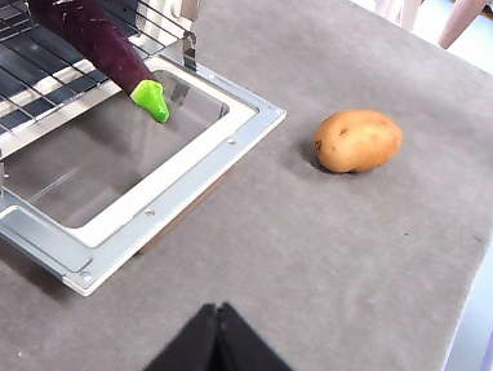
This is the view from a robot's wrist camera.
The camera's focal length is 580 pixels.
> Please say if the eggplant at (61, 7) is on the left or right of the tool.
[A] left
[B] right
A
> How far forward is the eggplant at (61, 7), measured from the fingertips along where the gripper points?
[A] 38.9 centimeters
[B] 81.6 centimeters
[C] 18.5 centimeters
A
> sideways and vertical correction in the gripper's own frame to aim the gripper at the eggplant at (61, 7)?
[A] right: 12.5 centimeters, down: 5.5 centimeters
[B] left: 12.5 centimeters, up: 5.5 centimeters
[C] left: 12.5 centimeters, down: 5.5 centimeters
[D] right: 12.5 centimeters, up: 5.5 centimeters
B
